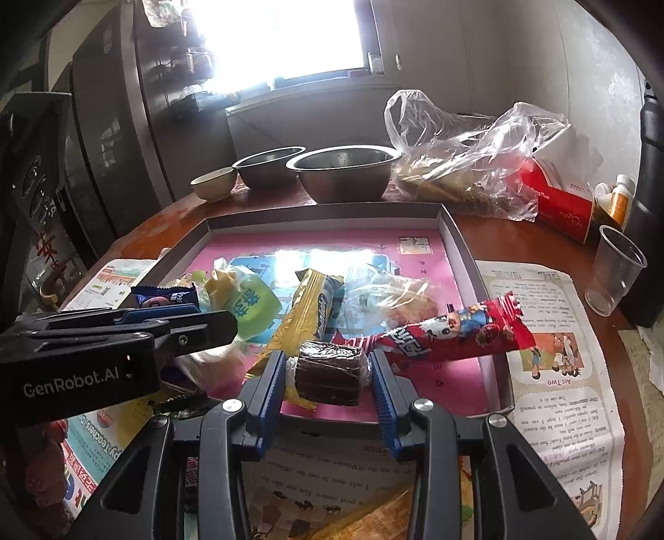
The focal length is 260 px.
- 3D distance between the dark brown wrapped cake near <330, 372> and the spot at pixel <245, 438>: 48 millimeters
- depth at the dark brown wrapped cake near <330, 372>: 105 millimeters
- the spot at pixel <455, 159> to the spot at pixel <419, 349> dist: 242 millimeters
- the spot at pixel <245, 438> depth value: 66 millimeters
- measured depth of the spot at pixel <419, 349>: 119 millimeters
- direct distance the spot at pixel <122, 249>–the spot at pixel <381, 109>: 1209 millimeters
